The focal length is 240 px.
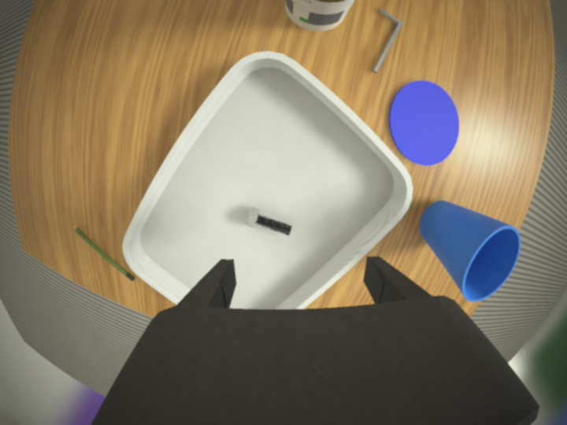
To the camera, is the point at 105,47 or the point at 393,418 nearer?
the point at 393,418

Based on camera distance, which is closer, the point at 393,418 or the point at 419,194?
the point at 393,418

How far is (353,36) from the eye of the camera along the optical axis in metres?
0.186

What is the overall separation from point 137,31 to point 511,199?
54.0 centimetres

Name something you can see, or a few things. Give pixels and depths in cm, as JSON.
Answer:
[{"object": "cup", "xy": [462, 243], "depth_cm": 16.6}, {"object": "hex key", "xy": [389, 41], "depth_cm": 18.1}, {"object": "bolt", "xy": [267, 222], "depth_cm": 23.7}, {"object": "tray", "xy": [274, 170], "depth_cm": 23.2}, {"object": "pencil", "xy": [103, 253], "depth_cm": 26.8}, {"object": "coaster", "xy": [424, 123], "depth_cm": 21.0}]

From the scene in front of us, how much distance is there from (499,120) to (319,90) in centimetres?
25.5

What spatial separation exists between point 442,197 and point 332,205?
141 mm

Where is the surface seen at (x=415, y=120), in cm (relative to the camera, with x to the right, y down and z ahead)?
(13.7, -9.5, 21.0)

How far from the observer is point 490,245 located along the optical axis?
0.189 meters

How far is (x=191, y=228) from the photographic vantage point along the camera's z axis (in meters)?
0.255

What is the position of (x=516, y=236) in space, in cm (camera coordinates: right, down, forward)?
(21.5, 2.2, 14.6)

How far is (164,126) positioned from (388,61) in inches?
9.52

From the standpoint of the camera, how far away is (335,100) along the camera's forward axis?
0.587ft

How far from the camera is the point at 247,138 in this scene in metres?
0.221

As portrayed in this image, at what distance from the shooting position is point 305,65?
0.652ft

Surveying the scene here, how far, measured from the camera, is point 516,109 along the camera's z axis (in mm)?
195

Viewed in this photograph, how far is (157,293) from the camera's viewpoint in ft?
0.965
